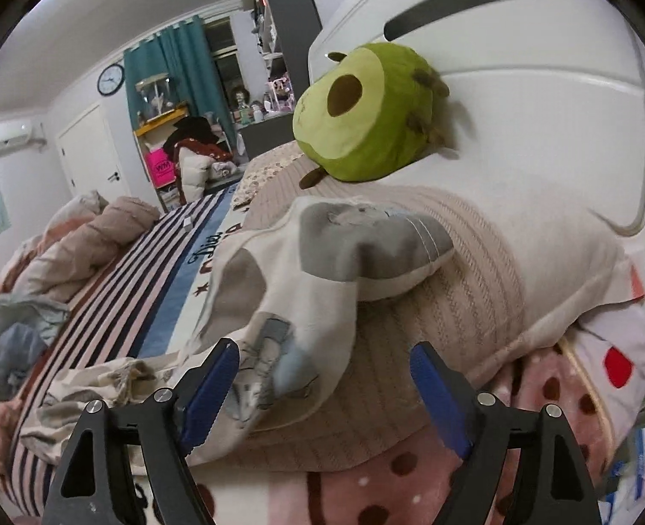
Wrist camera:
Q1. How far back from the lens is the spot at pixel x=430, y=486? Reply in plain English.
A1. Seen from the camera, the spot at pixel x=430, y=486 lies at a depth of 4.3 inches.

Q2. Judging from the image, how far is the spot at pixel x=109, y=184 from the spot at pixel x=256, y=426? Reply in plain English.
A2. A string stretched from the spot at pixel x=109, y=184 to the spot at pixel x=256, y=426 would measure 142.1 inches.

Q3. For the spot at pixel x=111, y=261 and the spot at pixel x=256, y=426, which is farther from the camera? Reply in plain English.
A3. In this photo, of the spot at pixel x=111, y=261 and the spot at pixel x=256, y=426, the more distant one is the spot at pixel x=111, y=261.

Q4. Distance of the spot at pixel x=432, y=287 from the lens? Reply in plain English.
A4. From the viewpoint of this photo, the spot at pixel x=432, y=287 is 5.8 inches away.

